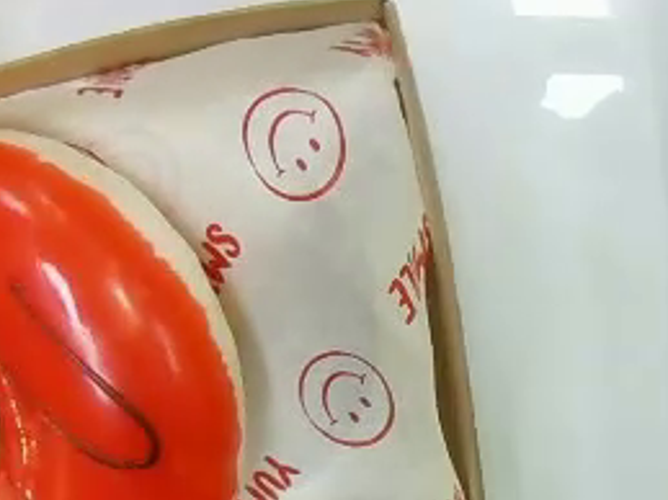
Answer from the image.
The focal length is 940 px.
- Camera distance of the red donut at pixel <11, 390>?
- Roughly 5.6in
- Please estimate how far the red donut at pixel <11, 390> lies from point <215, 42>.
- Roughly 2.6in
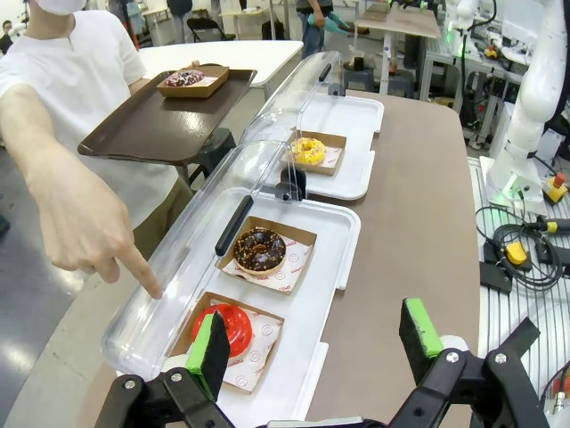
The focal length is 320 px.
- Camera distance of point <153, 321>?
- Roughly 13.3in
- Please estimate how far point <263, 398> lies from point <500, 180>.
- Roughly 35.4in
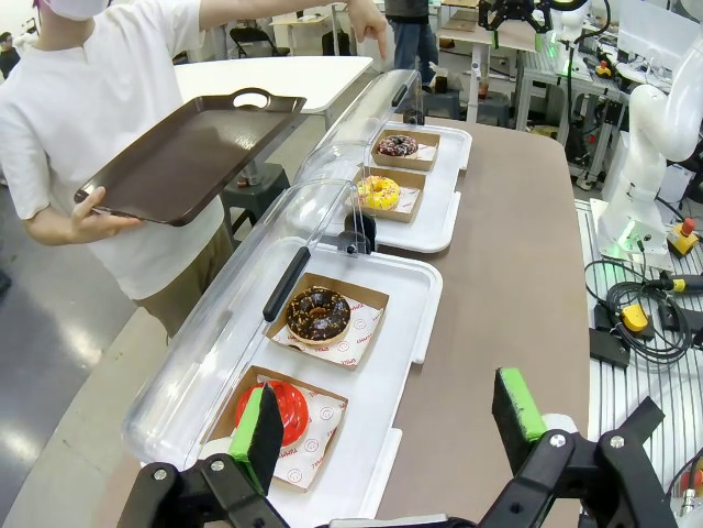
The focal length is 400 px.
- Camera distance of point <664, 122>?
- Roughly 23.2in
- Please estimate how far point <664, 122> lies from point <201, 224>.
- Roughly 40.1in
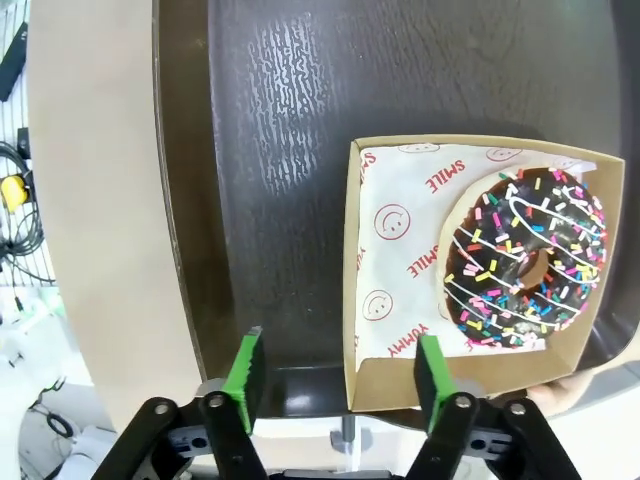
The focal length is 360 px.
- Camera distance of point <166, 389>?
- Roughly 19.1in
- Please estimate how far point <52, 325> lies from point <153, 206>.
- Roughly 16.7in
